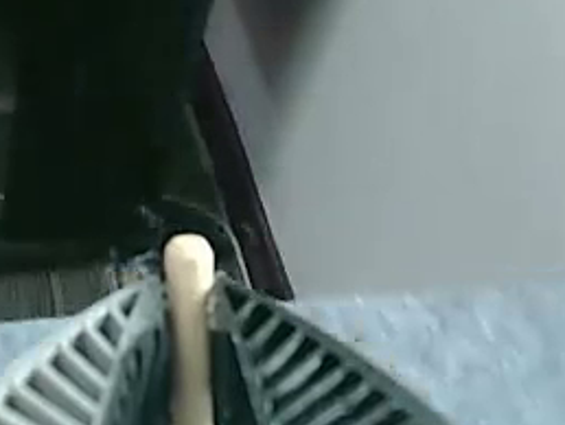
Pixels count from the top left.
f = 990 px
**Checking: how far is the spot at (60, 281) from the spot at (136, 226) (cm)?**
10.4

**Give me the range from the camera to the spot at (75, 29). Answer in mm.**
903

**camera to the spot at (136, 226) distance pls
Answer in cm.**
109.6

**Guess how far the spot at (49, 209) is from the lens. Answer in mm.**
1066

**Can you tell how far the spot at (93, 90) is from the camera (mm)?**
962

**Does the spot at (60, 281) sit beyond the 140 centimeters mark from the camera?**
no

